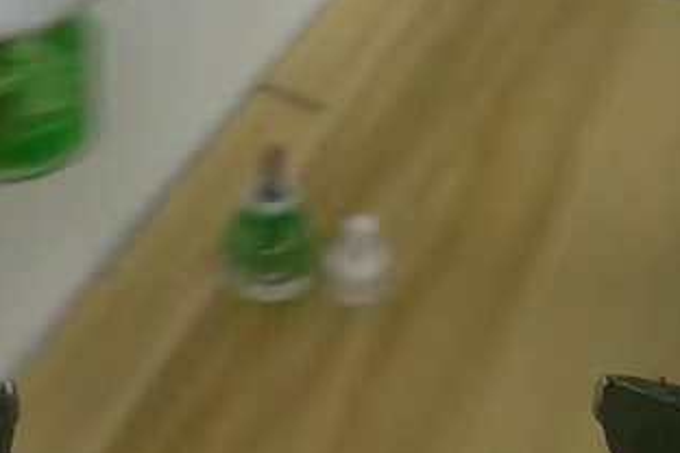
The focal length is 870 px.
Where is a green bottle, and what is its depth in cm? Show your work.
Position in the image: (271, 238)
Edges: (226, 243), (306, 216)
Span in the image = sqrt((306 - 226)^2 + (243 - 216)^2) = 84 px
Real span ≈ 3.8 cm
Depth = focal length * real span / span in the image = 870 * 3.8 / 84 = 39.4 cm
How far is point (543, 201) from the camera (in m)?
0.470
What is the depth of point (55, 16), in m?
0.157
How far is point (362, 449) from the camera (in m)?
0.368
